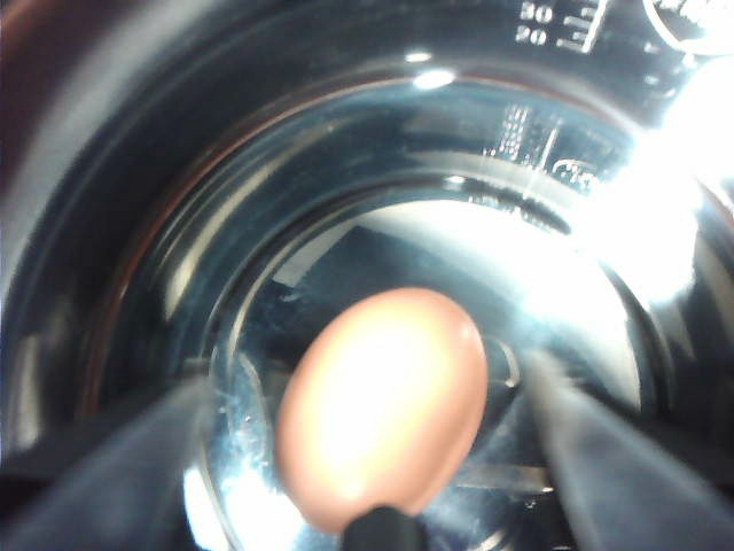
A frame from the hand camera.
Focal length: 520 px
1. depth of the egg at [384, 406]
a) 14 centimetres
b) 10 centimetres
b
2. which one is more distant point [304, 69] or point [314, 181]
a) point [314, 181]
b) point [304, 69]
a
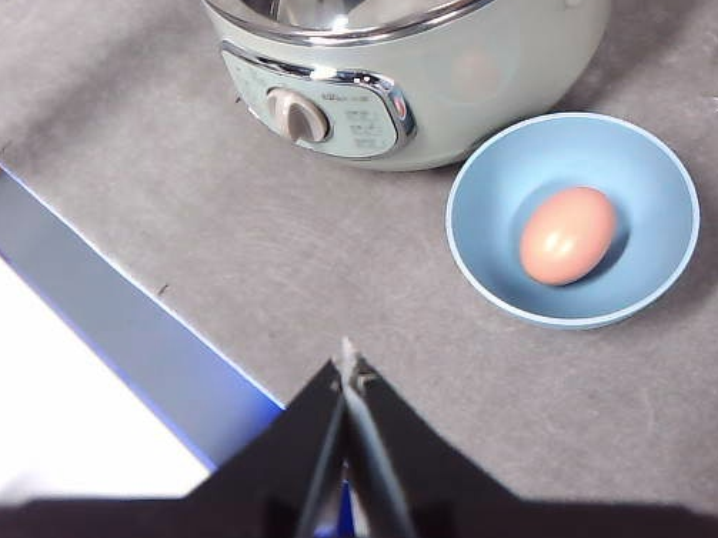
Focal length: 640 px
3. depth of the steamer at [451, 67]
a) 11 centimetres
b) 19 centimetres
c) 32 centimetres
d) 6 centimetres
c
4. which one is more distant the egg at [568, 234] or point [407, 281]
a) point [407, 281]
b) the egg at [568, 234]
a
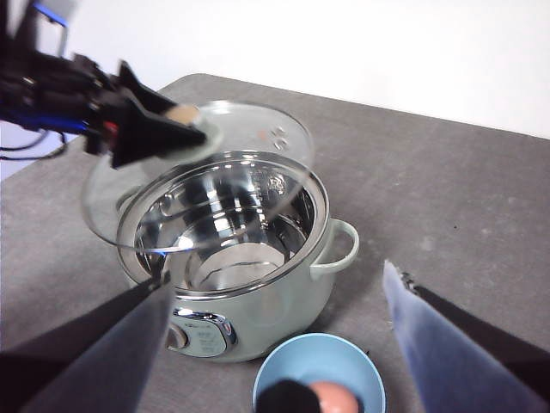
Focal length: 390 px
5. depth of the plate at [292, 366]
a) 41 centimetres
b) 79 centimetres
a
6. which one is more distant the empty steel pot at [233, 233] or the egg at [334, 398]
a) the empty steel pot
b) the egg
a
